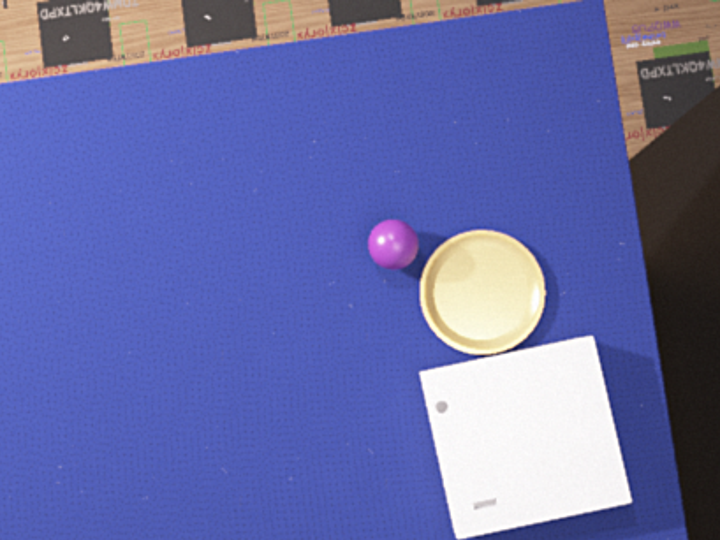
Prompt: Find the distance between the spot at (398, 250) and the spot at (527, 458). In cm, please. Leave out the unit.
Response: 26.6

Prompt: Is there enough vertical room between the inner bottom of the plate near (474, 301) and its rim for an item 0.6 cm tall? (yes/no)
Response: yes

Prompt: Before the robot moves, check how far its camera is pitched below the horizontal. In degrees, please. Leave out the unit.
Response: 83

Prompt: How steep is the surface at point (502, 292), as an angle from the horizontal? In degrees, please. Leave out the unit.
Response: 0

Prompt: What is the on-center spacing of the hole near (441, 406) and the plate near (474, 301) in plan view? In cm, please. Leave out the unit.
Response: 13.9

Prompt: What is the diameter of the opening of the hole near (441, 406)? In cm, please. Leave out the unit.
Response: 1.5

